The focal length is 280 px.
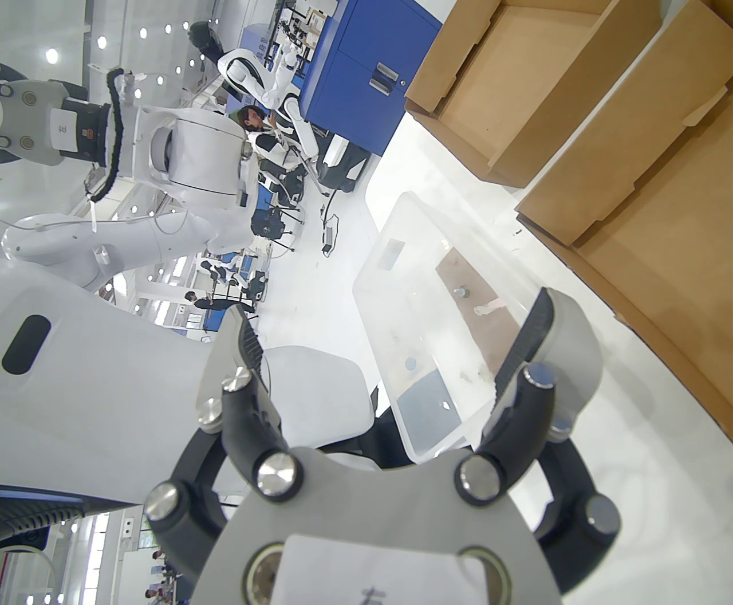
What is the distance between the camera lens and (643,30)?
226 millimetres

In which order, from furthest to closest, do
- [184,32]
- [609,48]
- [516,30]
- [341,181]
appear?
[184,32]
[341,181]
[516,30]
[609,48]

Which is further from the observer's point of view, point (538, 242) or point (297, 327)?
point (297, 327)

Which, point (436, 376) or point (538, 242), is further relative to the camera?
point (436, 376)

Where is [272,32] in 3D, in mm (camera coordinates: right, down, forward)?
(-1517, -3869, 3798)

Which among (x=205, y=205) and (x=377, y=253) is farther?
(x=377, y=253)

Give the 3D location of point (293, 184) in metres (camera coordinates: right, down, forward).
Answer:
(-1.122, -1.514, 3.835)

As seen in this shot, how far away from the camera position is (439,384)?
0.392 meters

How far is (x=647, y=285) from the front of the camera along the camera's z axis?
22.0 centimetres

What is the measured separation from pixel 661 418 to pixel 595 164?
0.699 ft

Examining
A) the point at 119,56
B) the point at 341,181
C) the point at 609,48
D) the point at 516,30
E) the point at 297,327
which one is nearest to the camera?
the point at 609,48

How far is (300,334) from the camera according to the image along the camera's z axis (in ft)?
10.194

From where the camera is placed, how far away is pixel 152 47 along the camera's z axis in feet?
14.022

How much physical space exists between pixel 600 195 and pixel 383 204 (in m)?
0.447

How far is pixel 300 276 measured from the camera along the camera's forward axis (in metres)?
3.518

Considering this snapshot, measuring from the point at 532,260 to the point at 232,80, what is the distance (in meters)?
2.340

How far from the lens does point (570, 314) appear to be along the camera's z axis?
3.15 inches

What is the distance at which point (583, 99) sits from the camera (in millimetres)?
270

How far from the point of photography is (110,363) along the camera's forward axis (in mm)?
298

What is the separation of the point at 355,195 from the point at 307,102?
5.116 feet

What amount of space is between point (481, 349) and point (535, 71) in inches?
14.92

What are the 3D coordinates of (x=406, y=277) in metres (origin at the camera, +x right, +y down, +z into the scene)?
(0.063, -0.025, 0.507)

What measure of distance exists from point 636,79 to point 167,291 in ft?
19.288
